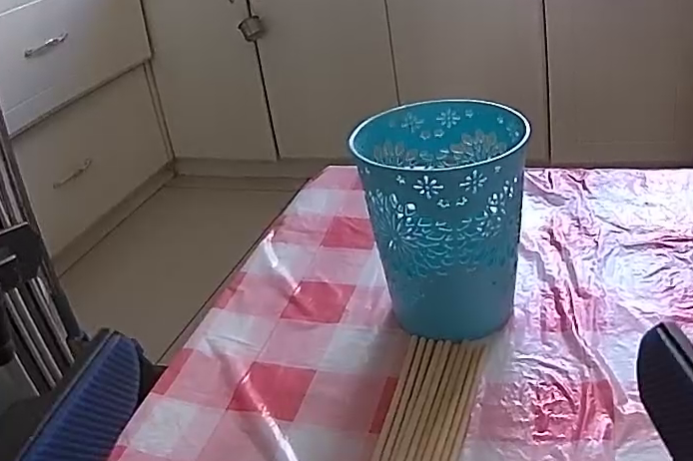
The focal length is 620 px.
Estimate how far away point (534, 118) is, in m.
1.451
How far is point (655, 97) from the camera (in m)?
1.331
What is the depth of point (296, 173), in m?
1.729
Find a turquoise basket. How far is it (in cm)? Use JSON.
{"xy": [424, 204], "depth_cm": 40.6}
